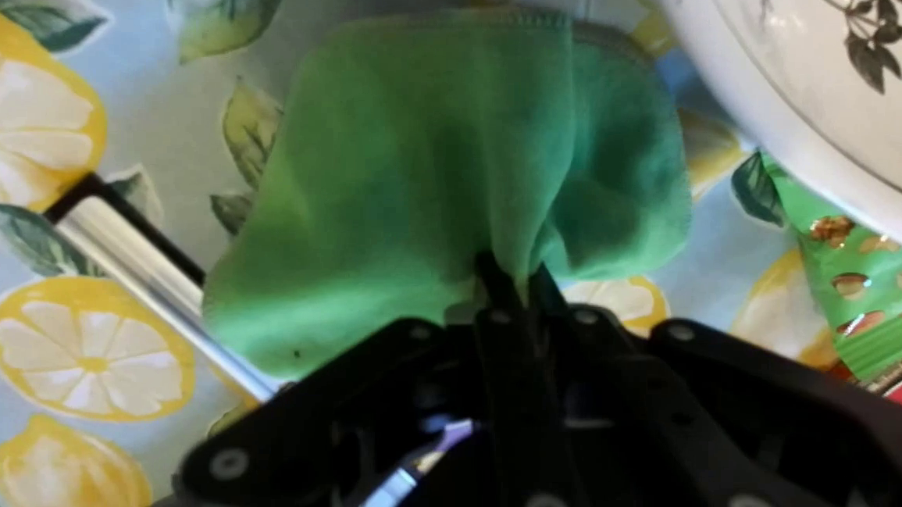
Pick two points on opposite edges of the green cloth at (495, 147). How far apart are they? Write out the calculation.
Actual size ≈ 13.4 cm
Edge pixels: (245, 224), (669, 94)
Size in the image = √((669 - 245)² + (224 - 94)²) = 443 px
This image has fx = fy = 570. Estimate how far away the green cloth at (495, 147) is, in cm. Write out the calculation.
Depth = focal length × actual size / size in the image = 570 × 13.4 / 443 = 17.2 cm
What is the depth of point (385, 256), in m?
0.164
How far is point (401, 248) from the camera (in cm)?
16.3
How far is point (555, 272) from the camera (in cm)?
17.8
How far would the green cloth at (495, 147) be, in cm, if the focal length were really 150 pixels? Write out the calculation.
Depth = focal length × actual size / size in the image = 150 × 13.4 / 443 = 4.5 cm
